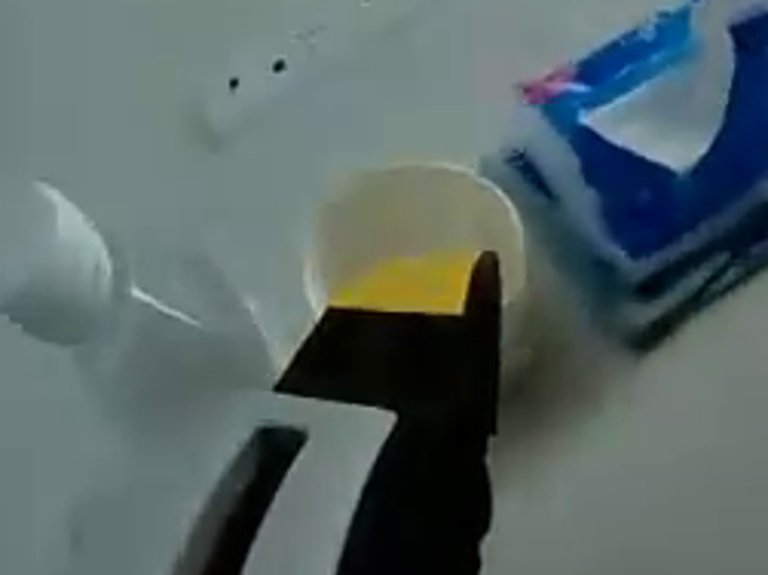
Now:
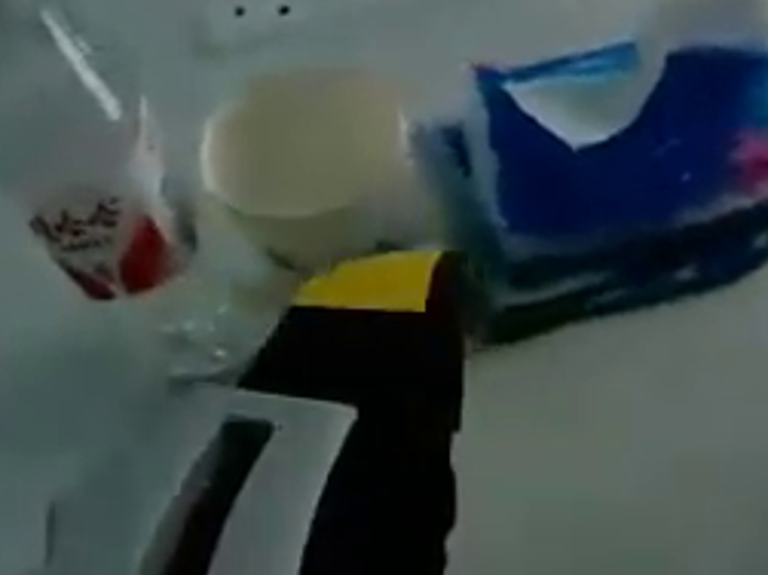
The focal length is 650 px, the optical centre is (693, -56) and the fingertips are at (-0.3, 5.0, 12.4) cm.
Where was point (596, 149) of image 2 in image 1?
[697, 163]
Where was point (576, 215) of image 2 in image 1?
[676, 218]
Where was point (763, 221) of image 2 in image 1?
out of view
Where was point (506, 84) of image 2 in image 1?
[579, 115]
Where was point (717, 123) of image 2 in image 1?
out of view
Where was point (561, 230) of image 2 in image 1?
[671, 239]
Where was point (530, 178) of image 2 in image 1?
[624, 197]
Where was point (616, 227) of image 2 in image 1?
[714, 217]
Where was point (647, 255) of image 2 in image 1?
[745, 232]
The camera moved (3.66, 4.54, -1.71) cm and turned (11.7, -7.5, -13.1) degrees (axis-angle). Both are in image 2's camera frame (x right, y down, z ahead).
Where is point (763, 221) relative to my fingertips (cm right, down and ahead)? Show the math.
Match in image 1: out of view, so can't triangulate
Depth ≈ 25.2 cm
Right of the camera ≈ 2.9 cm
Down from the camera ≈ 11.5 cm
From the fingertips = (right, down, depth) - fingertips = (2.9, 11.5, 25.2) - (-0.3, 5.0, 12.4) = (3.2, 6.5, 12.8) cm
Would the fingertips close on that exact spot? no
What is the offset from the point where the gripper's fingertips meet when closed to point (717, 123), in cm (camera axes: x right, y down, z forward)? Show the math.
Match in image 1: out of view, so can't triangulate
Depth ≈ 25.5 cm
Right of the camera ≈ 1.0 cm
Down from the camera ≈ 7.2 cm
From the fingertips = (right, down, depth) - fingertips = (1.0, 7.2, 25.5) - (-0.3, 5.0, 12.4) = (1.3, 2.2, 13.1) cm
Would the fingertips close on that exact spot? no
